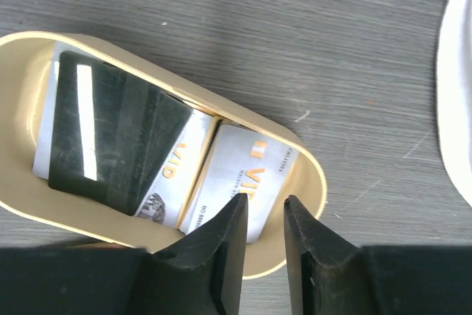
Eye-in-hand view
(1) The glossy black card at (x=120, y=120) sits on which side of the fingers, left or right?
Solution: Left
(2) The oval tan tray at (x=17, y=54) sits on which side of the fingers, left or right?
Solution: Left
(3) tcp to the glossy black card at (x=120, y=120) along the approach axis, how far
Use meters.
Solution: 0.048 m
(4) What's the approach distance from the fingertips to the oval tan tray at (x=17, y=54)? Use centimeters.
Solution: 5.4 cm
